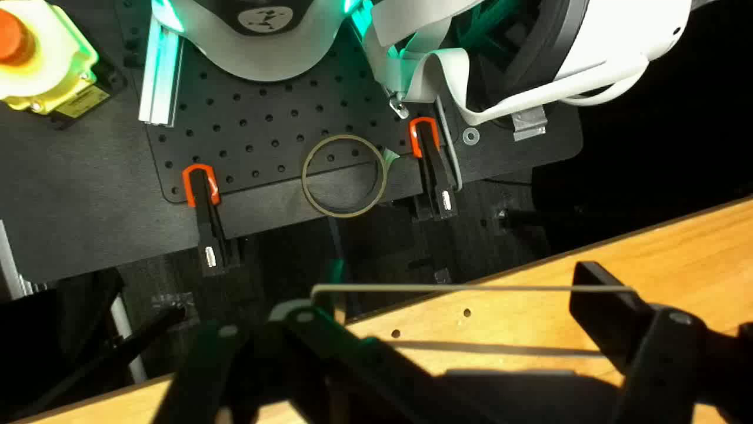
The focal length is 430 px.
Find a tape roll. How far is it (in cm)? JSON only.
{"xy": [341, 212], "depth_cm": 44.1}
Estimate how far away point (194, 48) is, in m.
0.42
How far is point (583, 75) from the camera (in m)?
0.30
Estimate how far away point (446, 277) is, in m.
1.34
